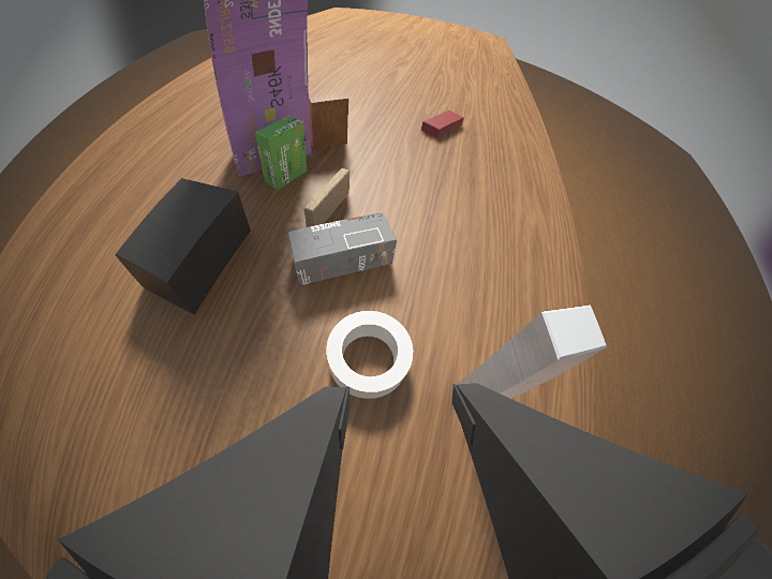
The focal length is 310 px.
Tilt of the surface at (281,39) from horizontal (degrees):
90
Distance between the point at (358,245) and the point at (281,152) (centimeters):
11.5
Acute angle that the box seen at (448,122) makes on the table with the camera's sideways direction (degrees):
50
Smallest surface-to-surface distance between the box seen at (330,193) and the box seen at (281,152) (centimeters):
4.5
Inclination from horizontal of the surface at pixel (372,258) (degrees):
90
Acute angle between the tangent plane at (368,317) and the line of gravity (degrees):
90
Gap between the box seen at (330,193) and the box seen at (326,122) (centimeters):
7.5
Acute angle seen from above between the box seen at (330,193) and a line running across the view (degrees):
66
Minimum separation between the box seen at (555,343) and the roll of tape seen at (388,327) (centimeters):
3.3
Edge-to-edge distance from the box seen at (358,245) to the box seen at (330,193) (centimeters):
1.4
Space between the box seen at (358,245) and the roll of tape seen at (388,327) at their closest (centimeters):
4.0
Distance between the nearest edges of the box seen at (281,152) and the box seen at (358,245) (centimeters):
7.8
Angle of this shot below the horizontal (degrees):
58
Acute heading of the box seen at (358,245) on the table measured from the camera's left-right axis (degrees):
20
